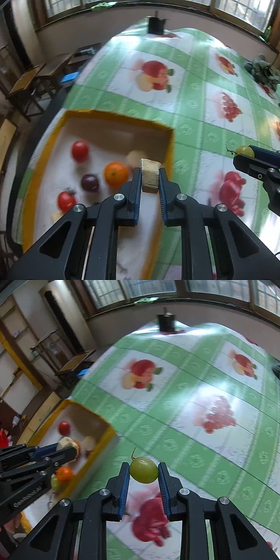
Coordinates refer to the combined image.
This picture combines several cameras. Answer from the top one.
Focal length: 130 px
Straight-line distance, the dark plum at x=89, y=182 to the pale fruit wedge at x=150, y=177: 0.098 metres.
The estimated distance from the point at x=88, y=77 to the point at x=216, y=92 is 0.299 metres.
From the lens, the grape at x=245, y=151 is about 0.114 metres away.
The estimated distance from the yellow-rimmed box at x=81, y=114 to the point at x=230, y=182 is 0.276 metres.
Along the optical axis, the point at x=216, y=92 is offset behind the pale fruit wedge at x=150, y=177 by 0.162 metres.
Relative to the camera, the point at x=88, y=77 sits at a depth of 0.252 metres.
The yellow-rimmed box at x=81, y=114 lies at roughly 0.200 metres from the camera.
The distance from the camera to the point at x=150, y=115 is 0.241 metres.
